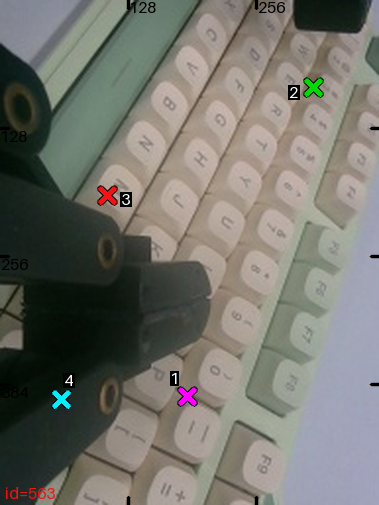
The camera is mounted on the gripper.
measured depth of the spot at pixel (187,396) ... 0.133 m
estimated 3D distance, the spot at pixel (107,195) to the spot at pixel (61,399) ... 0.077 m
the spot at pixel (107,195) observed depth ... 0.126 m
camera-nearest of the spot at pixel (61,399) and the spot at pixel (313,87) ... The spot at pixel (61,399)
